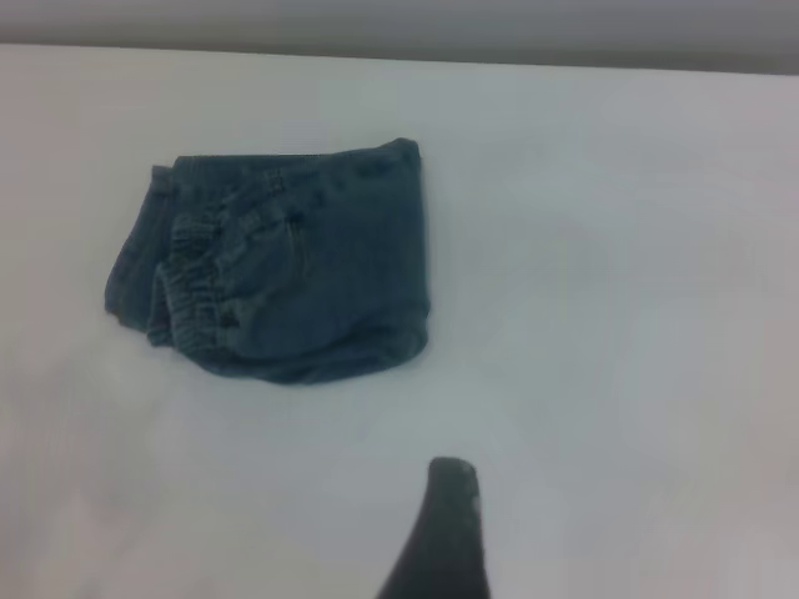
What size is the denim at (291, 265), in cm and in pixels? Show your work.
Actual span ≈ 28.5 cm
Edge pixels: (108, 281), (424, 255)
Span in pixels = √((424 - 108)² + (281 - 255)²) = 317 px
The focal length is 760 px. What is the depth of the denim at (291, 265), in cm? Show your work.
Distance = focal length × actual span / span in pixels = 760 × 28.5 / 317 = 68.3 cm
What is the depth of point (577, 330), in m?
0.614
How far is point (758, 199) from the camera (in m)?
0.632
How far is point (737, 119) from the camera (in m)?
0.665
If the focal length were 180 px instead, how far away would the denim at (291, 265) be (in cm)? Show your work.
Distance = focal length × actual span / span in pixels = 180 × 28.5 / 317 = 16.2 cm
